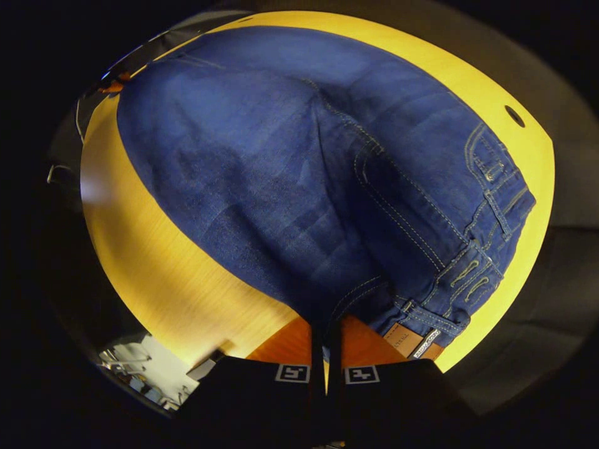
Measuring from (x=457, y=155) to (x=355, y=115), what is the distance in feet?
0.332

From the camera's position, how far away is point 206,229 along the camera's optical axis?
12.8 centimetres

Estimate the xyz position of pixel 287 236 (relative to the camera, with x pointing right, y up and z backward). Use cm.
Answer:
(-0.8, -0.9, -13.4)

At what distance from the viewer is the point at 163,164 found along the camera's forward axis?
0.436ft

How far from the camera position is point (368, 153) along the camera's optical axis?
0.465 ft

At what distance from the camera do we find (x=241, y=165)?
5.43 inches

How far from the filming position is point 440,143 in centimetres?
12.9

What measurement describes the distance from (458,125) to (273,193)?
190 mm

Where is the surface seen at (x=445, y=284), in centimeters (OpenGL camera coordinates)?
(11.9, -5.7, -12.6)

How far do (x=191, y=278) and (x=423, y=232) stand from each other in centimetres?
18.5

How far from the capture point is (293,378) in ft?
0.198

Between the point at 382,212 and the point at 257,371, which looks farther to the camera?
the point at 382,212

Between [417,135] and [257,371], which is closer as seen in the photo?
[257,371]

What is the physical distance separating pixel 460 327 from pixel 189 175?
0.280m

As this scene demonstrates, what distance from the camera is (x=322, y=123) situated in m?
0.146

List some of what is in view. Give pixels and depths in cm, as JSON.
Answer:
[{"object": "waist", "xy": [483, 237], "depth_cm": 12.2}]

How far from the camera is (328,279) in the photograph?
5.12 inches
